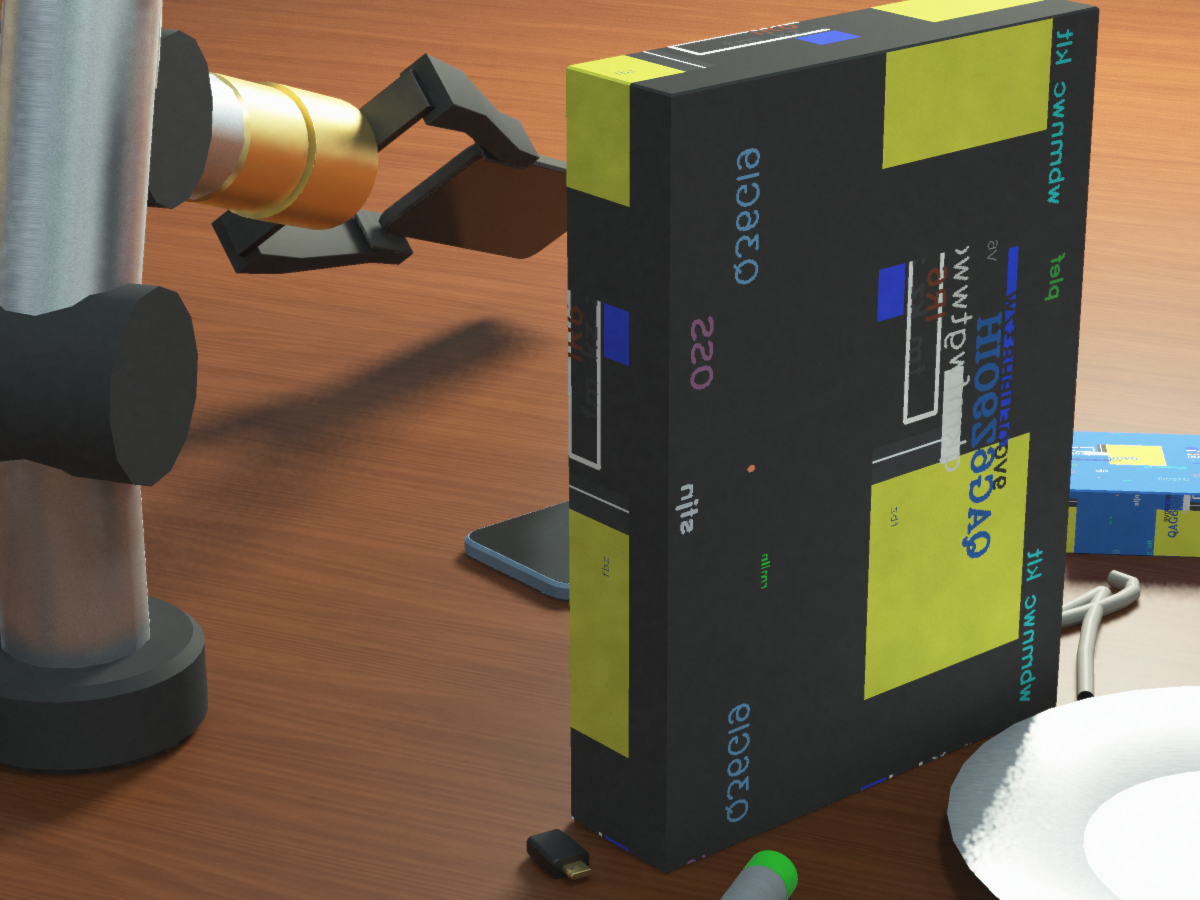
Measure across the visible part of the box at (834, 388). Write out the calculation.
Real span ≈ 27.5 cm
Edges: (832, 15), (838, 800)
Span in the image = √((838 - 832)² + (800 - 15)²) = 785 px
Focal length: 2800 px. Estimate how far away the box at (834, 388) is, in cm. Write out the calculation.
Distance = focal length · real span / span in the image = 2800 · 27.5 / 785 = 98.1 cm
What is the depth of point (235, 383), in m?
1.407
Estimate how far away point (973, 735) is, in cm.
103.2
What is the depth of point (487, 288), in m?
1.553
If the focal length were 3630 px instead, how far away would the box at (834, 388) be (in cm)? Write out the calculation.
Distance = focal length · real span / span in the image = 3630 · 27.5 / 785 = 127.2 cm
